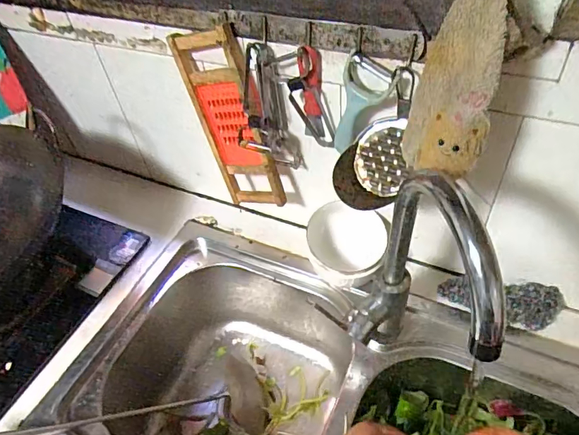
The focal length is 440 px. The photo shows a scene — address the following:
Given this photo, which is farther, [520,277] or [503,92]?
[520,277]

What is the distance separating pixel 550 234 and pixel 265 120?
0.38 m

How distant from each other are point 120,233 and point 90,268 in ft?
0.25

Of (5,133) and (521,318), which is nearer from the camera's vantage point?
(521,318)

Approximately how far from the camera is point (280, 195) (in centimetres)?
64.7

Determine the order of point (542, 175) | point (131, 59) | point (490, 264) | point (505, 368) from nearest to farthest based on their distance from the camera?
point (490, 264) < point (542, 175) < point (505, 368) < point (131, 59)

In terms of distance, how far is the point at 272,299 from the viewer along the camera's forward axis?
0.76m

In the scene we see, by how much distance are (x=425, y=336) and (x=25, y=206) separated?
2.152 ft

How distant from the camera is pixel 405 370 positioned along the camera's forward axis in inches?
26.08

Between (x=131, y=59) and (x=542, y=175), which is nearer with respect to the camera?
(x=542, y=175)

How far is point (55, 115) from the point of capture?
812 mm

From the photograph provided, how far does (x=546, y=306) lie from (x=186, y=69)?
56.4 centimetres

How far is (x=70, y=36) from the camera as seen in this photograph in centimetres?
66.1

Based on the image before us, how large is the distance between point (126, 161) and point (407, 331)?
0.57 metres

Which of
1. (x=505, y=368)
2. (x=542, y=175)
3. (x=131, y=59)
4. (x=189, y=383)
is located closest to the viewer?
(x=542, y=175)

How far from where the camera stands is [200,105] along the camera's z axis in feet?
1.99

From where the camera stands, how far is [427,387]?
652 millimetres

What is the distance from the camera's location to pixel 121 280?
0.71m

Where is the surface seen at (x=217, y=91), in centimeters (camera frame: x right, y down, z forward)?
(-9.8, -17.1, 60.3)

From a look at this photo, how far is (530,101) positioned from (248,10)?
32.1cm

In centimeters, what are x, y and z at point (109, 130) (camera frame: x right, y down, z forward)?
(-32.2, -15.6, 79.6)

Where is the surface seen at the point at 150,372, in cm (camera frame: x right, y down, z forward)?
(-22.3, 24.9, 71.4)

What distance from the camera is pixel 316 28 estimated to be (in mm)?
485
